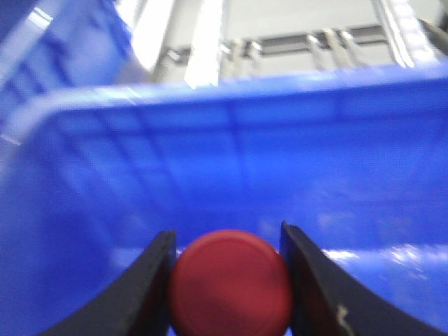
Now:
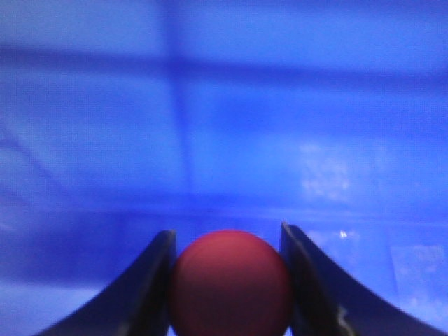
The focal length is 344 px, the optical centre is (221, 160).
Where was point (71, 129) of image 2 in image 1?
[190, 159]
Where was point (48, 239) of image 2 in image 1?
[172, 227]
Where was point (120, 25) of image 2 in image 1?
[214, 116]
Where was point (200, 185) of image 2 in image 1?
[251, 188]
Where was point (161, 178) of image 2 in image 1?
[230, 185]
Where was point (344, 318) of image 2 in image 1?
on the gripper
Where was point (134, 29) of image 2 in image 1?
[219, 116]
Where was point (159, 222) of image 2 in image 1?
[231, 214]
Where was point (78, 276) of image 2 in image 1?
hidden
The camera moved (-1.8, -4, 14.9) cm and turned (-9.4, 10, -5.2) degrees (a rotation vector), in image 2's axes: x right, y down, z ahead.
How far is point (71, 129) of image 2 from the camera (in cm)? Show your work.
Match in image 1: (190, 159)
Lens distortion: small
Corrected for the turn = (190, 159) rotated by (9.4, -10, 5.2) degrees = (130, 95)
Shift in x = 130 − 71 = 59 px
Pixels from centre = 130 − 221 = -91 px
Depth = (focal length × move right − pixels from centre × move ahead) ÷ shift = (344 × (-1.8) − (-91) × 14.9) ÷ 59 = (-619.2 − (-1355.9)) ÷ 59 = 736.7 ÷ 59 = 12.5 cm
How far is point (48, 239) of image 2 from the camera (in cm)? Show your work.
Match in image 1: (172, 227)
Lens distortion: small
Corrected for the turn = (172, 227) rotated by (9.4, -10, 5.2) degrees = (106, 164)
Shift in y = 164 − 239 = -75 px
Pixels from centre = 164 − 160 = 4 px
Depth = (focal length × move down − pixels from centre × move ahead) ÷ shift = (344 × (-4) − 4 × 14.9) ÷ (-75) = (-1376 − 59.6) ÷ (-75) = -1435.6 ÷ (-75) = 19.1 cm
